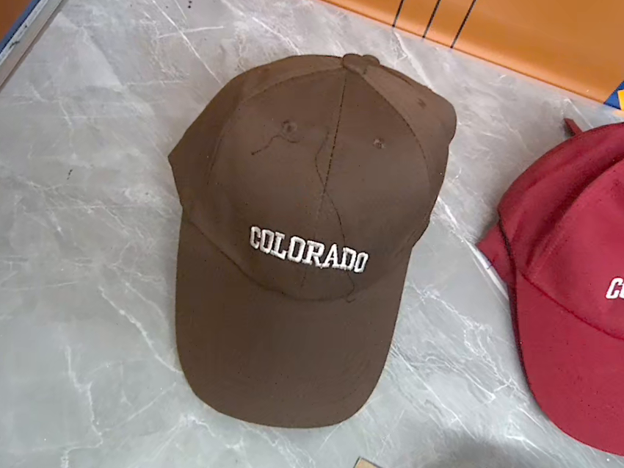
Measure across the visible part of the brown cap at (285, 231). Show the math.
True size ≈ 22.2 cm
Endpoints: (228, 414), (341, 57)
Size in pixels = √((341 - 228)² + (414 - 57)²) = 374 px
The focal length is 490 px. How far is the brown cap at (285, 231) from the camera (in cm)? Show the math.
Distance from the camera = focal length · true size / size in pixels = 490 · 22.2 / 374 = 29.1 cm
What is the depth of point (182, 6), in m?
0.483
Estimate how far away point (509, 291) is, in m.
0.429
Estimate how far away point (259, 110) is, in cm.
29.2
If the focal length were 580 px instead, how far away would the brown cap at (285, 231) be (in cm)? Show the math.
Distance from the camera = focal length · true size / size in pixels = 580 · 22.2 / 374 = 34.4 cm
